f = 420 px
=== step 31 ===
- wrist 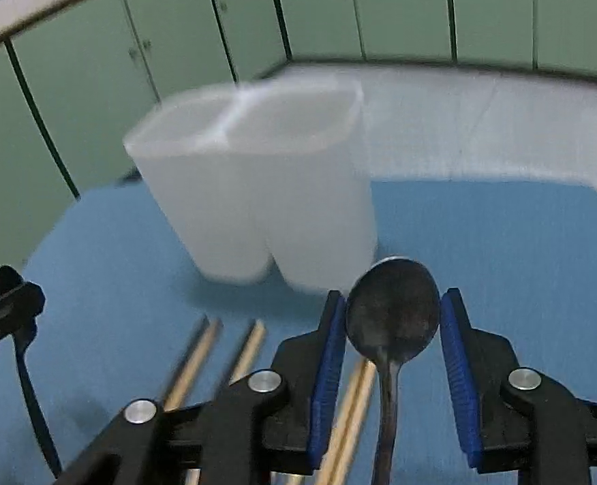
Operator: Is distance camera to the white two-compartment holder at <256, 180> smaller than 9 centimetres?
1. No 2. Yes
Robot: 1
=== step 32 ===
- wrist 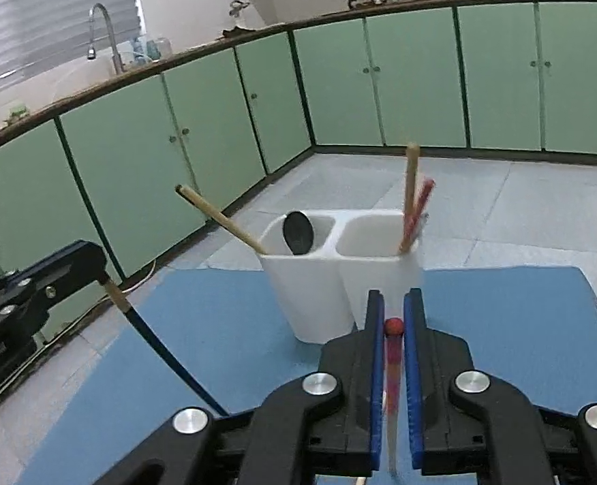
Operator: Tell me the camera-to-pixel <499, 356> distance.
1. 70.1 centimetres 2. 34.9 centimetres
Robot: 2
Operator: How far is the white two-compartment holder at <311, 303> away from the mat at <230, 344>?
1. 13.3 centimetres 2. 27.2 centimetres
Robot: 1
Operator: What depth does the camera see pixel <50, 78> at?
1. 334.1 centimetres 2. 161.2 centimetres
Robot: 2
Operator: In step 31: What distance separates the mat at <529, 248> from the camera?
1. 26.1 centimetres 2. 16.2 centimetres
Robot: 1
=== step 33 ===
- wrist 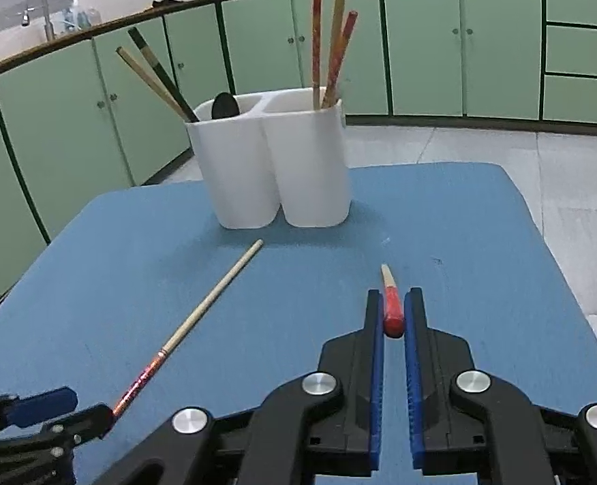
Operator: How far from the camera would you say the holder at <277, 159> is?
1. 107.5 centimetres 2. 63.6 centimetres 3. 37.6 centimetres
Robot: 3
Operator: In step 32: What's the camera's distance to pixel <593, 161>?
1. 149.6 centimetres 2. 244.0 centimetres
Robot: 1
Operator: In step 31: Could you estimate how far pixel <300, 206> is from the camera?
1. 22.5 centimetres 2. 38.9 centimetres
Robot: 1
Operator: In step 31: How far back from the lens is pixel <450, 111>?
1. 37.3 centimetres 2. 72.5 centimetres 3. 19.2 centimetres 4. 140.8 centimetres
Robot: 4
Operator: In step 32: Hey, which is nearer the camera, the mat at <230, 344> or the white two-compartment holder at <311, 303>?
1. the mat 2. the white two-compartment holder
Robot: 2
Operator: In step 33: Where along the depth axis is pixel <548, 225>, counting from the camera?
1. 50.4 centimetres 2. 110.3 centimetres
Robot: 2
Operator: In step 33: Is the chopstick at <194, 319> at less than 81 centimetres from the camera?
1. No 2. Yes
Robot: 2
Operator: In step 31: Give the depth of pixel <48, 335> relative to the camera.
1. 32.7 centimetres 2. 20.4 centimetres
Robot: 1
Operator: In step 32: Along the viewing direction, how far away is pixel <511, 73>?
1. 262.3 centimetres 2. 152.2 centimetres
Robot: 2
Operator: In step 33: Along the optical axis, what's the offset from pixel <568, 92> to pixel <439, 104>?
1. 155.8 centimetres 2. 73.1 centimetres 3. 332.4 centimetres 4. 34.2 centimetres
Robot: 4
